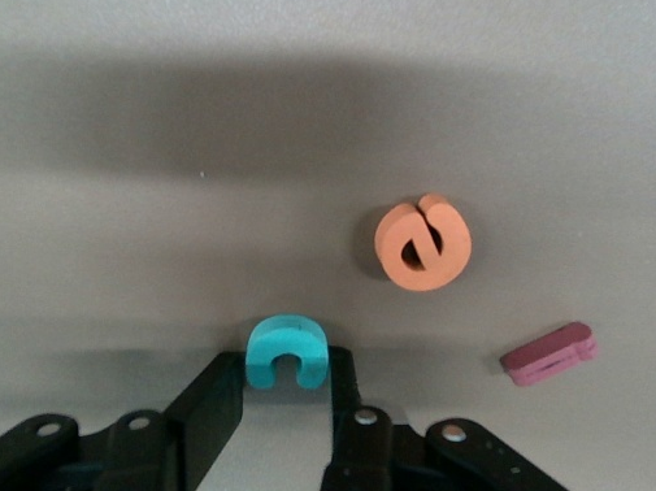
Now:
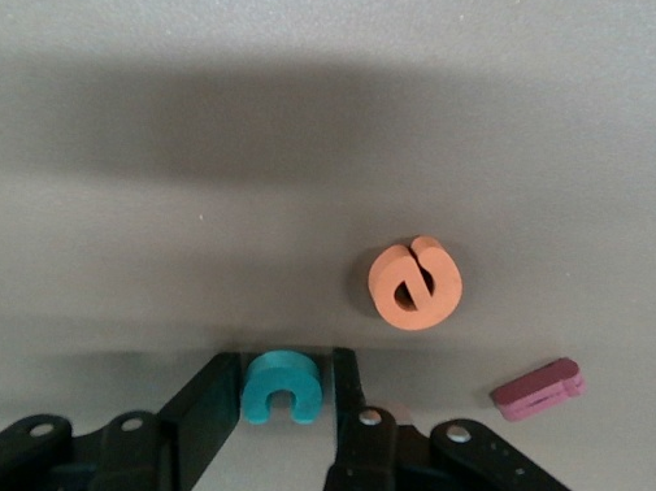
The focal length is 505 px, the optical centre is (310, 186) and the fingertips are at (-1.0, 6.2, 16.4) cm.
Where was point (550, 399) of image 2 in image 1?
[561, 363]
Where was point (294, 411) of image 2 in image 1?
[300, 376]
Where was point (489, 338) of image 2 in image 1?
[498, 301]
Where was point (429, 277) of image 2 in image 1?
[437, 235]
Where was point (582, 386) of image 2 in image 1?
[595, 349]
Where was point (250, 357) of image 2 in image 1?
[254, 327]
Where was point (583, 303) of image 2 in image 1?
[596, 264]
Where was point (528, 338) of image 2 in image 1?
[538, 301]
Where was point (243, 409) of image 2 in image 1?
[248, 378]
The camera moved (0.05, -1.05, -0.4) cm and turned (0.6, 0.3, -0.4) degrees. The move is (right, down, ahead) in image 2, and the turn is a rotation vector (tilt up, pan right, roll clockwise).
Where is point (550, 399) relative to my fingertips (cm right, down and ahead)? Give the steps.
Match in image 1: (561, 363)
Lens distortion: small
Without the rotation = (561, 363) rotated by (-0.6, -0.3, 0.4) degrees = (557, 370)
Parallax in y = 370 - 399 = -29 px
Pixels from centre = 370 - 186 = 184 px
Depth = (focal length × move down - pixels from centre × move ahead) / parallax = (505 × (-1.05) - 184 × (-0.4)) / (-29) = (-530.25 - (-73.6)) / (-29) = -456.65 / (-29) = 15.7 cm
Right of the camera = (x - centre x) × depth / focal length = (550 - 310) × 15.7 / 505 = 7.5 cm
Down from the camera = (y - centre y) × depth / focal length = (399 - 186) × 15.7 / 505 = 6.6 cm
Offset = (right, down, depth) - fingertips = (7.5, 6.6, 15.7) - (-1.0, 6.2, 16.4) = (8.5, 0.4, -0.7) cm
Between the fingers? no
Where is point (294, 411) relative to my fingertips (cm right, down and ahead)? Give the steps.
Match in image 1: (300, 376)
Lens distortion: small
Without the rotation = (300, 376) rotated by (-0.6, -0.3, 0.4) degrees = (296, 382)
Parallax in y = 382 - 411 = -29 px
Pixels from centre = 382 - 186 = 196 px
Depth = (focal length × move down - pixels from centre × move ahead) / parallax = (505 × (-1.05) - 196 × (-0.4)) / (-29) = (-530.25 - (-78.4)) / (-29) = -451.85 / (-29) = 15.6 cm
Right of the camera = (x - centre x) × depth / focal length = (294 - 310) × 15.6 / 505 = -0.5 cm
Down from the camera = (y - centre y) × depth / focal length = (411 - 186) × 15.6 / 505 = 7.0 cm
Offset = (right, down, depth) - fingertips = (-0.5, 7.0, 15.6) - (-1.0, 6.2, 16.4) = (0.5, 0.8, -0.8) cm
Between the fingers? yes
